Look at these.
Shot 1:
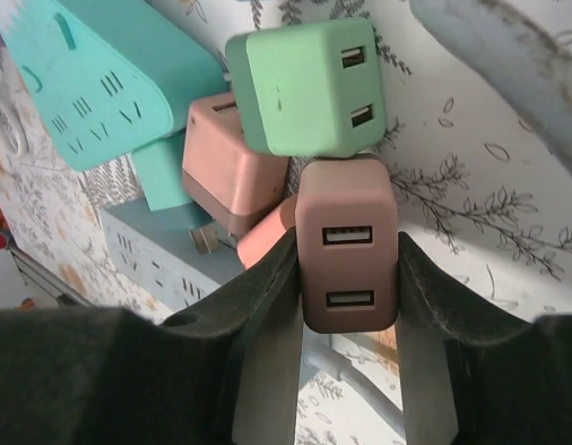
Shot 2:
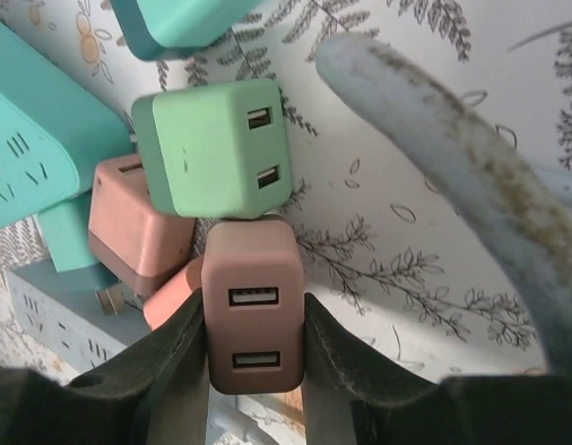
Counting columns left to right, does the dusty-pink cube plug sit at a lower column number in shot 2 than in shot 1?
yes
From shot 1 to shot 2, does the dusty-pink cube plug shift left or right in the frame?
left
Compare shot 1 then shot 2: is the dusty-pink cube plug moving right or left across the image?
left
